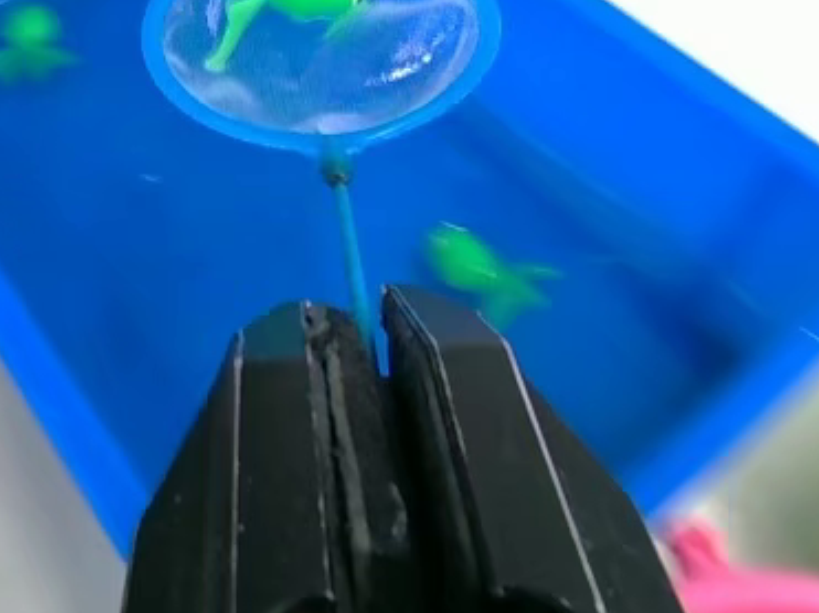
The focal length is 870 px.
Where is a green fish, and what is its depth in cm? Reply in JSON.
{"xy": [469, 267], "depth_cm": 25.7}
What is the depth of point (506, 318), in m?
0.254
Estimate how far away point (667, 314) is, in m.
0.261
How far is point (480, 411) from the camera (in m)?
0.065
